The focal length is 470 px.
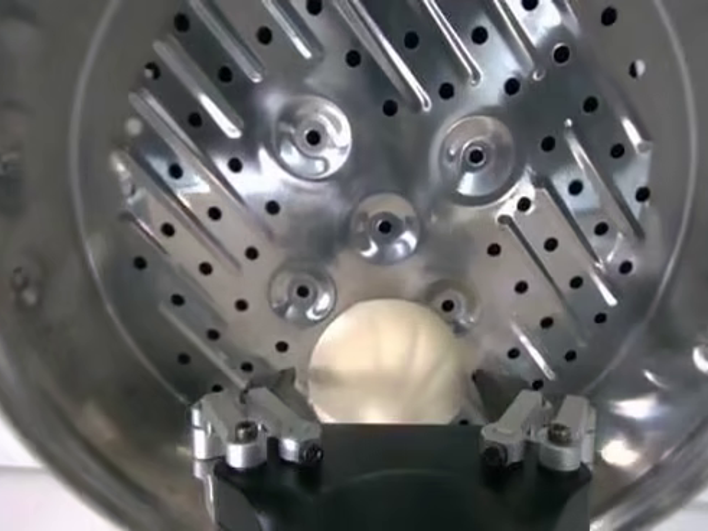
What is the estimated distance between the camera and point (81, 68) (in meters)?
0.186

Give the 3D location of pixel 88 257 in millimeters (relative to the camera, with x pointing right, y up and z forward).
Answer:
(-120, 4, 216)

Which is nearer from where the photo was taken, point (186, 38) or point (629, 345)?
point (186, 38)

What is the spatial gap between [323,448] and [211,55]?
159 mm

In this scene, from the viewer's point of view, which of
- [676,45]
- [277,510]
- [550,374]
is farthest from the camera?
[550,374]

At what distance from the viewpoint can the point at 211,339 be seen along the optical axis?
0.243 metres

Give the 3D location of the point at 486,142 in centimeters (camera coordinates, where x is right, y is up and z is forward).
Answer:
(5.8, 5.4, 20.6)

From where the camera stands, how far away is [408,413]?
9.07 inches

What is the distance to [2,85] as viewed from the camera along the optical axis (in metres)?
0.155

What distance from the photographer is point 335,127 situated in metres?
0.204

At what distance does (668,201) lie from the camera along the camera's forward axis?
0.210 meters

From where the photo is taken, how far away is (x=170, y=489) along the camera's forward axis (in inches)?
7.98

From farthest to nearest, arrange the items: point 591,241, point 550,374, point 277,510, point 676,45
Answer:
point 550,374
point 591,241
point 676,45
point 277,510

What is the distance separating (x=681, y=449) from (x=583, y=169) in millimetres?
124

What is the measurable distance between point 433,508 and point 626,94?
183 mm

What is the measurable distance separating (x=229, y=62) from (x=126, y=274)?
0.110 m

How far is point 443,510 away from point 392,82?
0.525 ft

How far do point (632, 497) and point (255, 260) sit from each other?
0.195 metres

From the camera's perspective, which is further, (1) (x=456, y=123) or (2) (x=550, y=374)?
(2) (x=550, y=374)

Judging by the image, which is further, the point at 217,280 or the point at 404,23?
the point at 217,280

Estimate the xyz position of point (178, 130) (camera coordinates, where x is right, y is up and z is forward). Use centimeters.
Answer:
(-7.7, 5.9, 20.7)

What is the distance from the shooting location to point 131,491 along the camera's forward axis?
190mm

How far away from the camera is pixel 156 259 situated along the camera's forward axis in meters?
0.227
